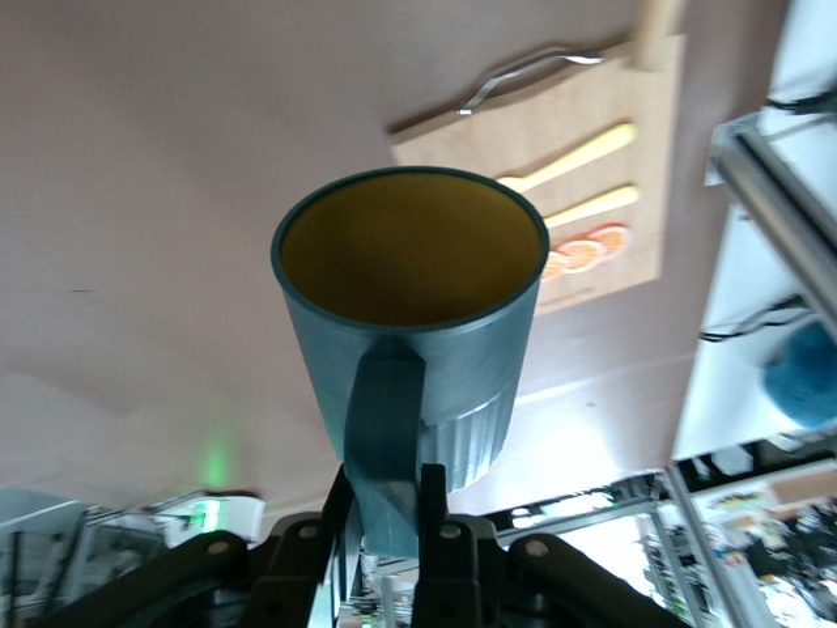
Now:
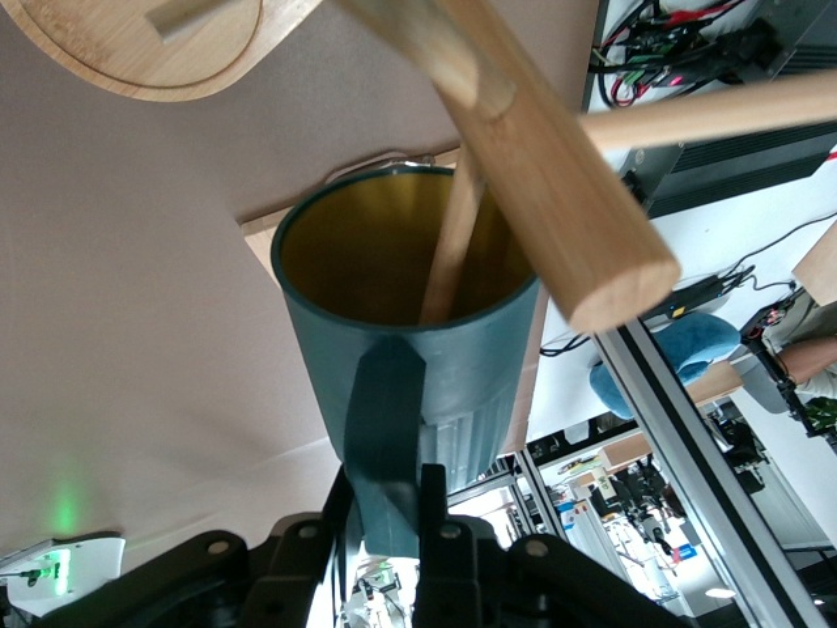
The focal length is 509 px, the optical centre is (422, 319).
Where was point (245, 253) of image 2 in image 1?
hidden
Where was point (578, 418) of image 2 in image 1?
[738, 436]
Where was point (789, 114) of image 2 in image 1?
out of view
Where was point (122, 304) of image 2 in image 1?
[273, 227]
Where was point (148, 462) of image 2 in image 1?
[287, 419]
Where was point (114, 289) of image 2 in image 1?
[267, 209]
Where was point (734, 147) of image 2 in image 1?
out of view
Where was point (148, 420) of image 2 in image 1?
[289, 369]
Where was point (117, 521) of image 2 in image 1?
[258, 483]
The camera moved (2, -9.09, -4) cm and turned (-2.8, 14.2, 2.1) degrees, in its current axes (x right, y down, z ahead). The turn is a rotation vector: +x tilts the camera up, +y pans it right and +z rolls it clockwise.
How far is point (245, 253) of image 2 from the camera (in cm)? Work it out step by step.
Match in image 1: hidden, so can't triangulate
Depth by eye ≈ 47.9 cm
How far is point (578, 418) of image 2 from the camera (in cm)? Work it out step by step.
Match in image 1: (738, 436)
Lens distortion: small
With the camera's turn undone = (738, 436) rotated by (2.8, -14.2, -2.1) degrees = (585, 391)
Parallax in y = 391 − 418 = -27 px
Pixels from centre = 391 − 319 = 72 px
Depth = (focal length × move down − pixels from centre × move ahead) ÷ parallax = (509 × (-9.09) − 72 × (-4)) ÷ (-27) = (-4626.81 − (-288)) ÷ (-27) = -4338.81 ÷ (-27) = 160.7 cm
